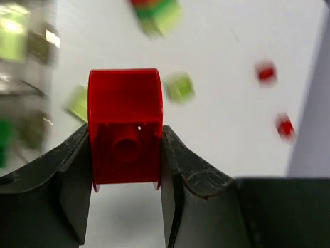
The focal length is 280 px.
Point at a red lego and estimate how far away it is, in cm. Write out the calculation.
Position in the image: (125, 126)
Edge pixels: (124, 70), (126, 182)
Apparent size = sqrt((126 - 124)^2 + (182 - 70)^2) = 112 px
Actual size: about 5.3 cm
Distance = focal length * actual size / apparent size = 280 * 5.3 / 112 = 13.2 cm
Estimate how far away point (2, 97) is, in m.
0.272
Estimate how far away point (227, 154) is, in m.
0.561
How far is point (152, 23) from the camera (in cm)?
34.3
